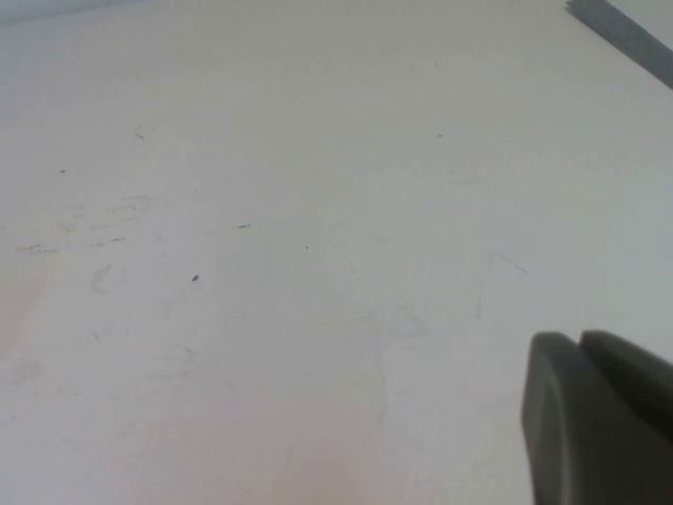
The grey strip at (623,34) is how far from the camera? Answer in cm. 53.1 cm
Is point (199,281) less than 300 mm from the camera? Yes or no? no
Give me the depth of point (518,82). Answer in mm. 498 mm
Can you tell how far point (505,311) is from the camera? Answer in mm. 329 mm
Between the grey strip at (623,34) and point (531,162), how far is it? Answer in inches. 7.7 in
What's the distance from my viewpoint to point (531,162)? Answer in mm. 422 mm
